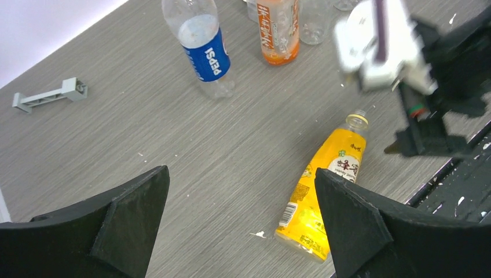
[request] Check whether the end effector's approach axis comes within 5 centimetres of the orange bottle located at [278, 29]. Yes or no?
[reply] no
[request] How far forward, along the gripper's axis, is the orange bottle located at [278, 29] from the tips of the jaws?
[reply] 28.1 centimetres
